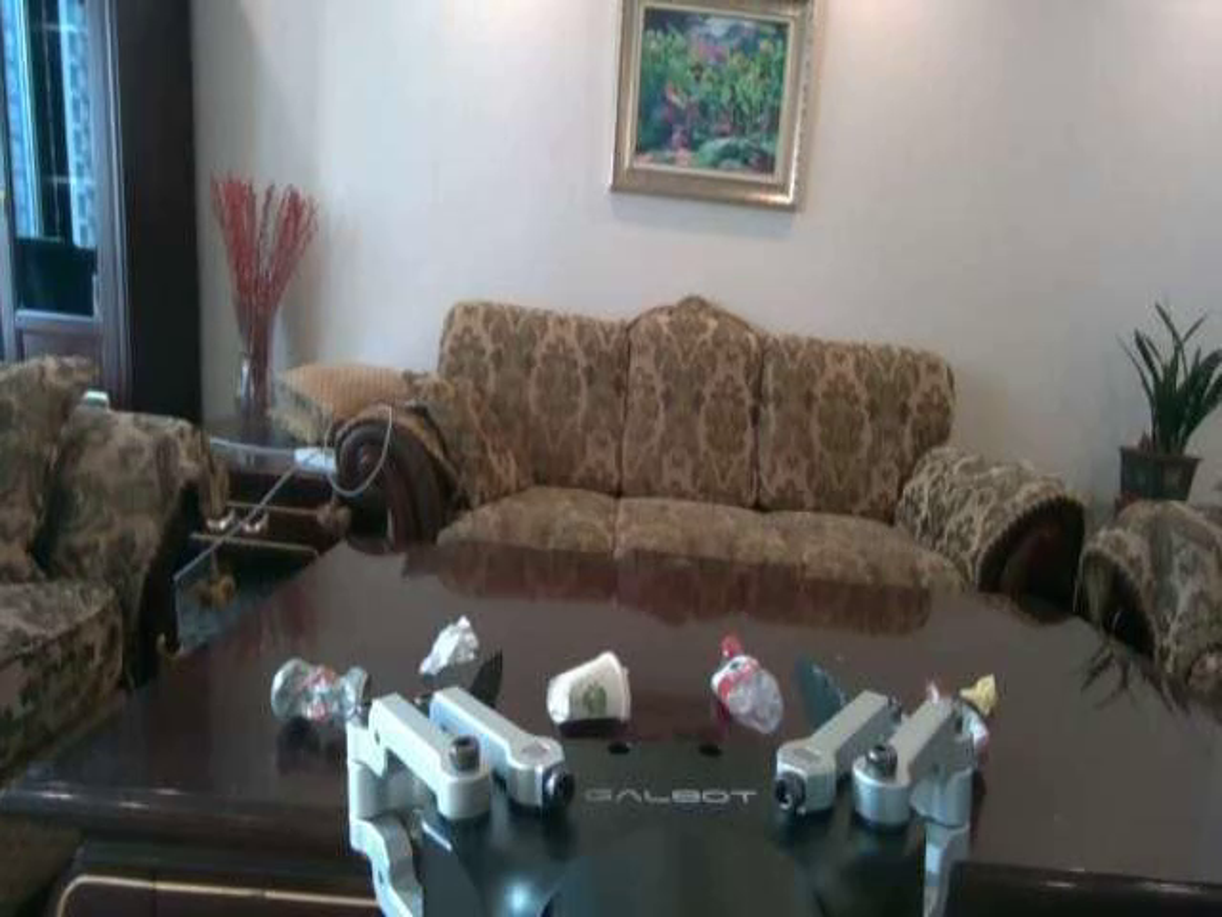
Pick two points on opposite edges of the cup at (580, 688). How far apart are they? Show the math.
Actual size ~ 10.8 cm
Edges: (546, 691), (627, 684)
Size in the image = sqrt((627 - 546)**2 + (691 - 684)**2) = 81 px
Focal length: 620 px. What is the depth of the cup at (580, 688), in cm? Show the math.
Depth = focal length * actual size / size in the image = 620 * 10.8 / 81 = 82.7 cm
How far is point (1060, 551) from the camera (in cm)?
180.5
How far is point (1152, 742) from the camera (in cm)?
90.9
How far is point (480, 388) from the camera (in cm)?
236.8
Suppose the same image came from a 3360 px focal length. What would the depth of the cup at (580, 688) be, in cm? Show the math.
Depth = focal length * actual size / size in the image = 3360 * 10.8 / 81 = 448.0 cm
